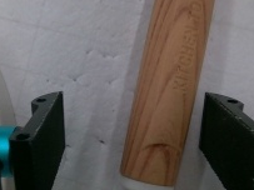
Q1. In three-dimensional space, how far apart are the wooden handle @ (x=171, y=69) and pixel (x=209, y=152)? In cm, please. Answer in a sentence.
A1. I'd say 3.0 centimetres.

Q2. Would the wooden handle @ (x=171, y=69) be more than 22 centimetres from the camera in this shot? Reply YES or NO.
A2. NO

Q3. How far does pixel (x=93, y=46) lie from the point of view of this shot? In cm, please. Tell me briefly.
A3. Estimated at 11.3 centimetres.

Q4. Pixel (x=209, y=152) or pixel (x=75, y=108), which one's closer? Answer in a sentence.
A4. Pixel (x=209, y=152) is closest.

